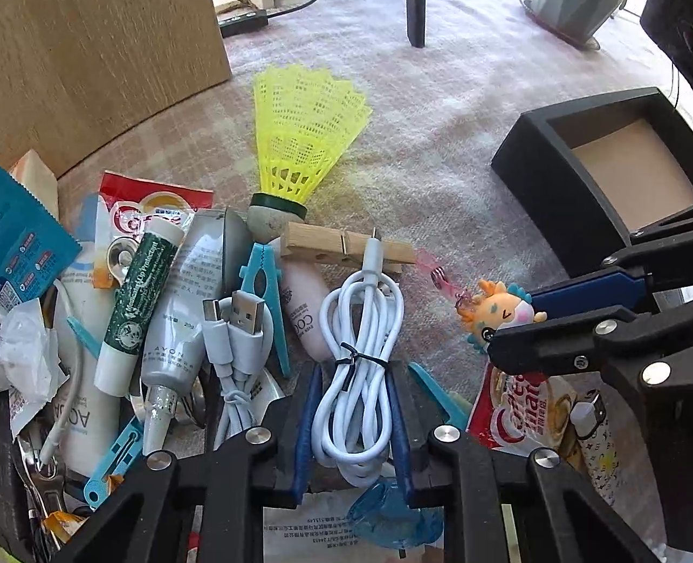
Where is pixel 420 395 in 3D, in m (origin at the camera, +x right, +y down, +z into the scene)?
(0.023, 0.035, 0.096)

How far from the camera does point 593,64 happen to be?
265mm

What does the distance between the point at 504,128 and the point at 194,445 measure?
0.867 feet

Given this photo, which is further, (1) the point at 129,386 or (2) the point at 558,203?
(2) the point at 558,203

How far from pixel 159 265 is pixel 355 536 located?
12.8 centimetres

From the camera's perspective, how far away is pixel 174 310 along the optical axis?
11.3 centimetres

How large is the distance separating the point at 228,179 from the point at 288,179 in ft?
0.165

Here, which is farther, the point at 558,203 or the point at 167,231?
the point at 558,203

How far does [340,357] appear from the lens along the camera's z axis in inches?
4.28

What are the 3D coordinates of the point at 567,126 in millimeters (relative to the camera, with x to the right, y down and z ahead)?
(140, -99, 160)

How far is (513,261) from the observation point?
0.162 m

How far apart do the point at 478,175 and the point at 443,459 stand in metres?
0.162

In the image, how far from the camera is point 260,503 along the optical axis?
6.5 centimetres

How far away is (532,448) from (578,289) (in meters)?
0.075

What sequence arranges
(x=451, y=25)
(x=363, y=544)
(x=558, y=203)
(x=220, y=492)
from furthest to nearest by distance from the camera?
(x=451, y=25) > (x=558, y=203) > (x=363, y=544) > (x=220, y=492)

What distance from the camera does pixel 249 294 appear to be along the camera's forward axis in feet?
0.366

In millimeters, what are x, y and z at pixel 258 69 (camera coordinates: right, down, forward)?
(-66, -157, 204)

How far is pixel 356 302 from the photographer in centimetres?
12.4

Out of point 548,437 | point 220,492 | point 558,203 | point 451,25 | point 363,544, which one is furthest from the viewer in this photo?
point 451,25

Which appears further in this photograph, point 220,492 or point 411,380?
point 411,380

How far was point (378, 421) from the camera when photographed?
0.095 m

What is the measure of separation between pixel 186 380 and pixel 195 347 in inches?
0.50

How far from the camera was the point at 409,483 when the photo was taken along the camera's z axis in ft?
0.222
